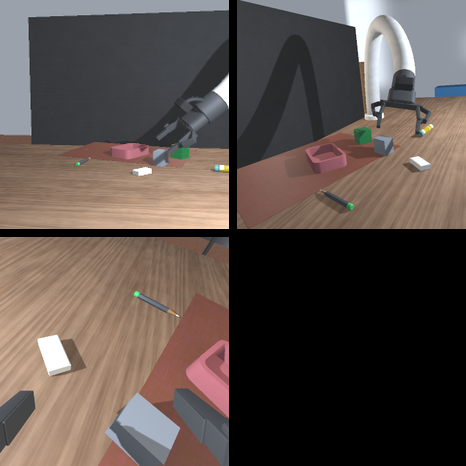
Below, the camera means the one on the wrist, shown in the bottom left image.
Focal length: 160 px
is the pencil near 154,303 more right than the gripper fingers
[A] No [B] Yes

B

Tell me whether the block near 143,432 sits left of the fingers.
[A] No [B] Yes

A

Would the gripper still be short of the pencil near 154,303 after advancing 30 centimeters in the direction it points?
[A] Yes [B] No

B

